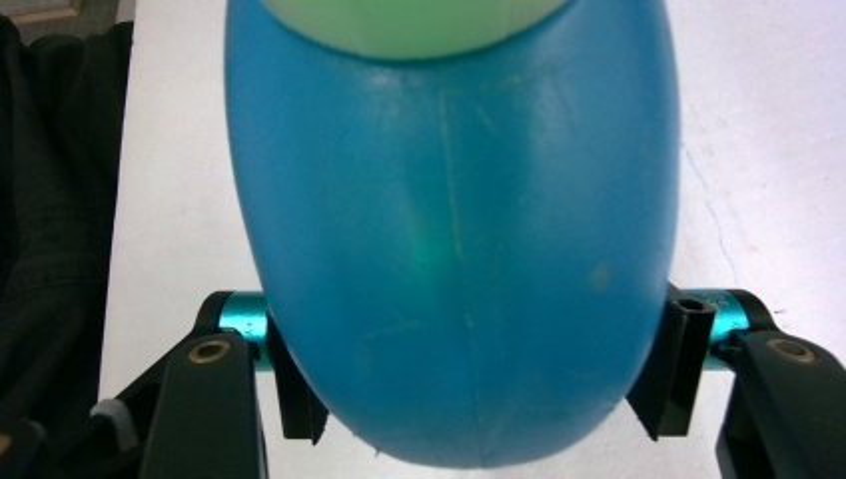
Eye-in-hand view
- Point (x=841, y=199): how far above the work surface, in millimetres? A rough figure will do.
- 0 millimeters
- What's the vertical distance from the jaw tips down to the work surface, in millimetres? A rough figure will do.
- 91 millimeters
